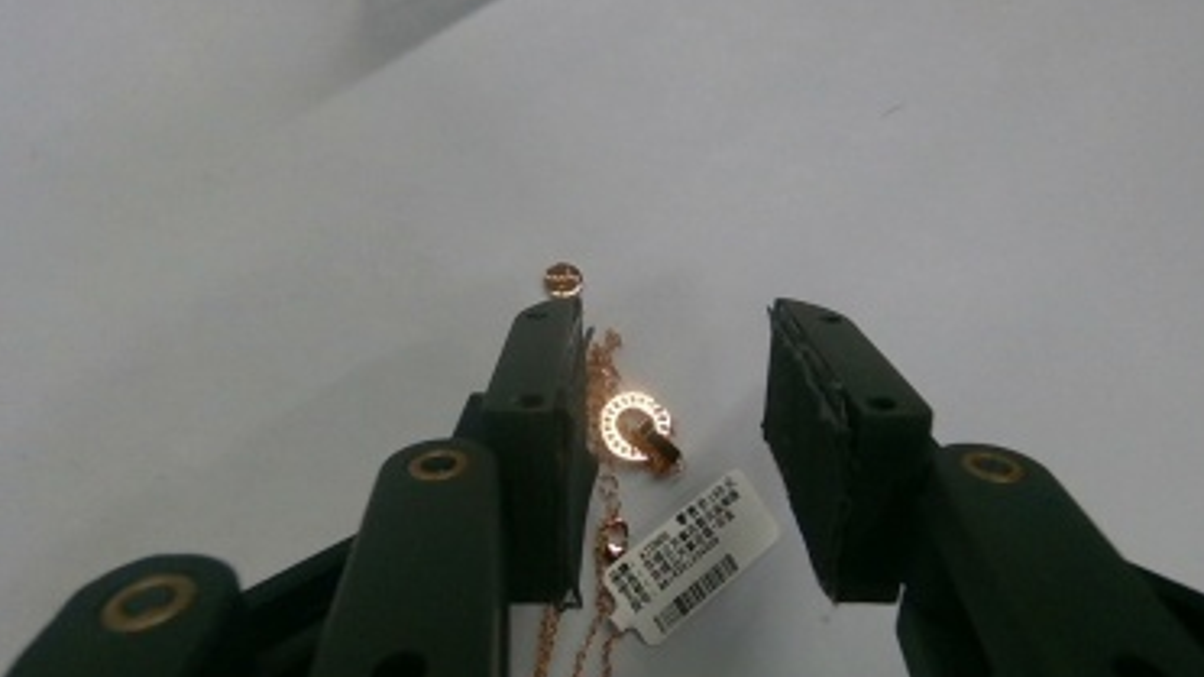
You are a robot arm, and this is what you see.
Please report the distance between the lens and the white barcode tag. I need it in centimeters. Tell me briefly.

I'd say 11.8 centimetres.

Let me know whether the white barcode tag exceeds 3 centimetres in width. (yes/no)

no

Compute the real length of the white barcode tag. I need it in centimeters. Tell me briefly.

3.3 centimetres end to end.

